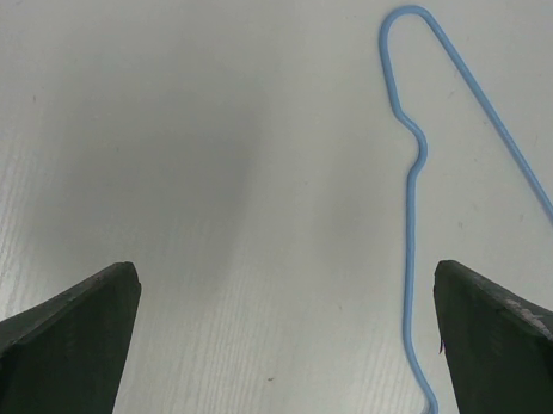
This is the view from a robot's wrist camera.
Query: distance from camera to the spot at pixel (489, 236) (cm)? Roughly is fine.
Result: 28
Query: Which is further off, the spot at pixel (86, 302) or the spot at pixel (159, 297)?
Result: spot at pixel (159, 297)
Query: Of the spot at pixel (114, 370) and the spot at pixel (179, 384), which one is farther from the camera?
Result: spot at pixel (179, 384)
